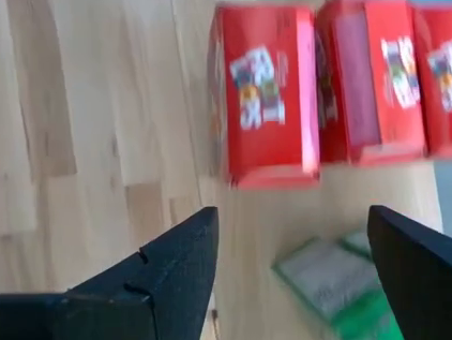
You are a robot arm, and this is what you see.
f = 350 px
<question>Checking alignment with the red box near (x=261, y=46): does the arm go left or right?</question>
<answer>Left</answer>
<question>In the direction the gripper is pointing, how far off is the red box near (x=261, y=46)? Round it.</question>
<answer>Approx. 4 centimeters</answer>
<question>What's the vertical misalignment between the gripper heading and the red box near (x=261, y=46), seen in the wrist cam? Round it.</question>
<answer>Up by 5 centimeters</answer>
